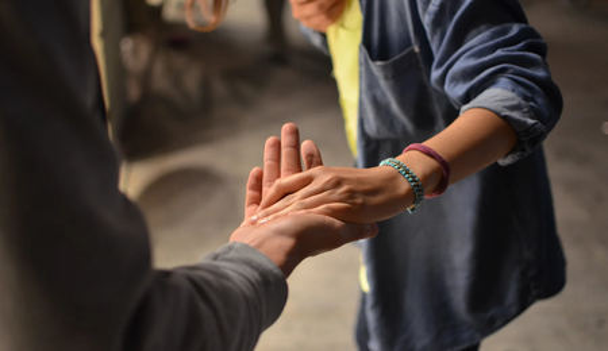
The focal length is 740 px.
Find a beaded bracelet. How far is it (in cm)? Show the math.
Position in the image: (410, 180)
Endpoints: (392, 158), (420, 203)
Apparent span = √((420 − 392)² + (203 − 158)²) = 53 px
Real span ≈ 6.1 cm
Distance from the camera = focal length × real span ÷ apparent span = 740 × 6.1 ÷ 53 = 85.2 cm
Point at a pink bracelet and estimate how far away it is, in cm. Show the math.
Position in the image: (439, 161)
Endpoints: (422, 145), (445, 191)
Apparent span = √((445 − 422)² + (191 − 145)²) = 51 px
Real span ≈ 6.1 cm
Distance from the camera = focal length × real span ÷ apparent span = 740 × 6.1 ÷ 51 = 88.5 cm
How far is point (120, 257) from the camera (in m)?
0.566
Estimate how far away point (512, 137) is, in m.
0.878
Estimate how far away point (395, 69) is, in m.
1.002
